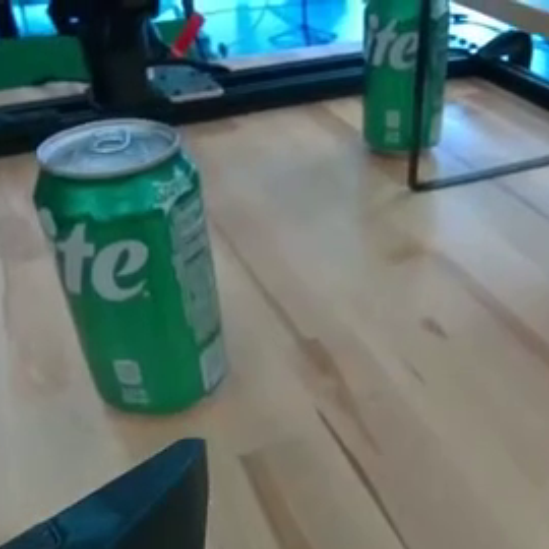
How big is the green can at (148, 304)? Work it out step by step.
Real size ≈ 12.6 cm
Edge pixels: (98, 122), (177, 409)
Size in the image = sqrt((177 - 98)^2 + (409 - 122)^2) = 298 px
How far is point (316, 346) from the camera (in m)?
0.355
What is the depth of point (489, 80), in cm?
69.2
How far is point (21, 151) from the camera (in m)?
0.557
